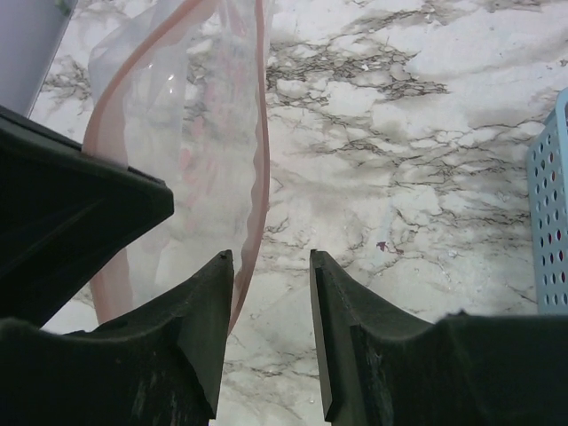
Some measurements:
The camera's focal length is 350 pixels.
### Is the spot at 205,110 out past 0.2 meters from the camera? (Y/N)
Y.

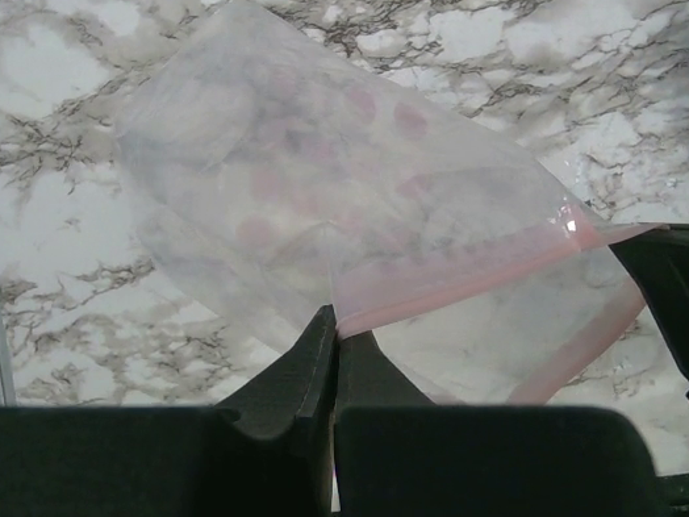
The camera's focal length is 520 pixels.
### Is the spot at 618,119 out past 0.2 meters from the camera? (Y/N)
Y.

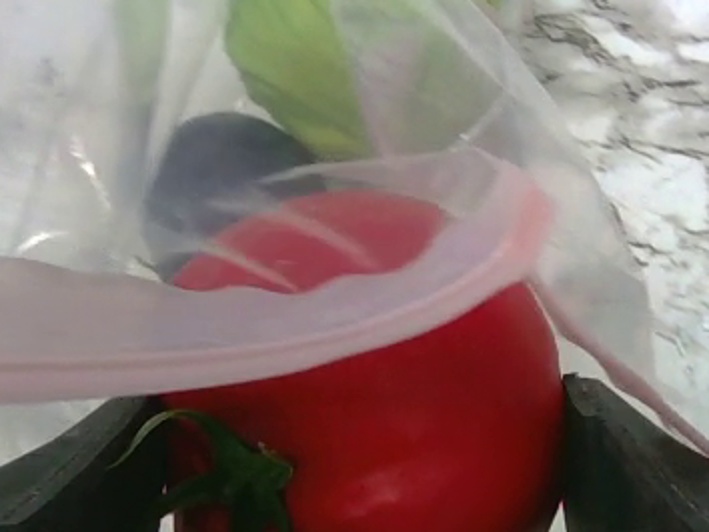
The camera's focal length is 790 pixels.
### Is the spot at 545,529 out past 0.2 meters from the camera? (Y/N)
N.

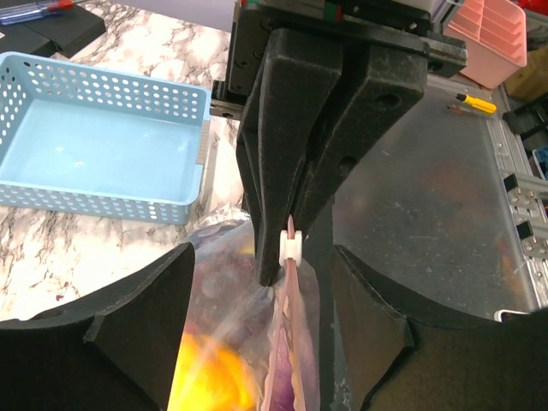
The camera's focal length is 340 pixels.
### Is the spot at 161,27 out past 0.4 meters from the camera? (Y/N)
Y.

